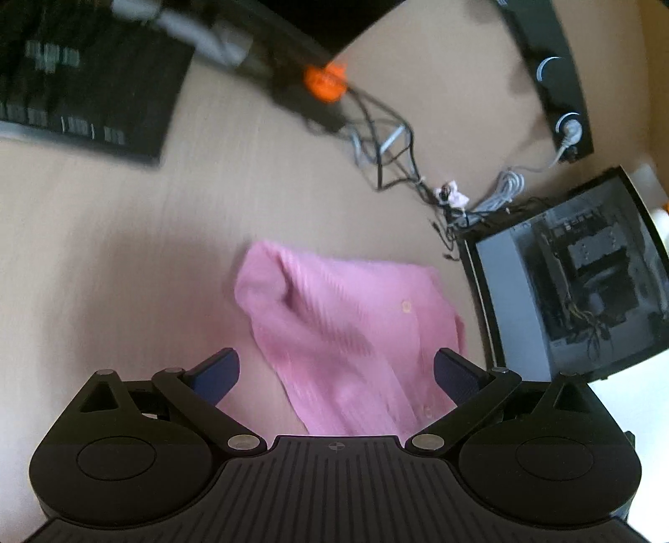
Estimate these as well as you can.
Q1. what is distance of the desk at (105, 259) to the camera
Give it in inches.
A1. 5 inches

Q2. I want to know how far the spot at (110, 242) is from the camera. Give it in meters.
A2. 0.14 meters

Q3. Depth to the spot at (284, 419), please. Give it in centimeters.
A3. 19 centimeters

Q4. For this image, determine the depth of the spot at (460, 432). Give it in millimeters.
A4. 64 millimeters

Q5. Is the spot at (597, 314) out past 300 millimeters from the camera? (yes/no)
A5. yes

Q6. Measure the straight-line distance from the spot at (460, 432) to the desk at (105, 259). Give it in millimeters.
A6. 180 millimeters

